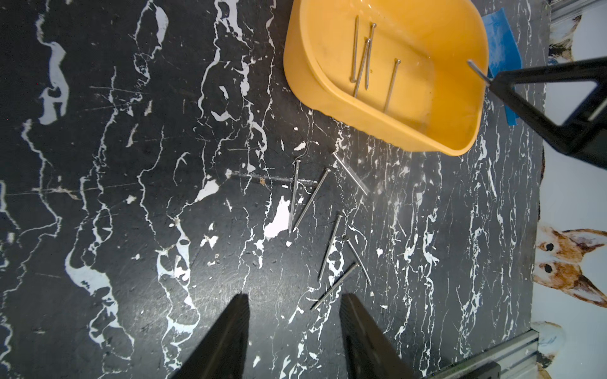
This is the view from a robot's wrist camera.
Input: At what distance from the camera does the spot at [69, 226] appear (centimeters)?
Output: Approximately 14.8 cm.
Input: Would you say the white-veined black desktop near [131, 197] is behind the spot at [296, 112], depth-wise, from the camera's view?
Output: No.
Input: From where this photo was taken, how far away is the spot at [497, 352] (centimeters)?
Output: Approximately 41.8 cm.
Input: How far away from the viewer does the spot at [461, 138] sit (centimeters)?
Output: Approximately 25.3 cm.
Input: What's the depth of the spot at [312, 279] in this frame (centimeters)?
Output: Approximately 23.4 cm.
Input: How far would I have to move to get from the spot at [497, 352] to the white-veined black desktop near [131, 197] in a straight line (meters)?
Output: Approximately 0.656 m.
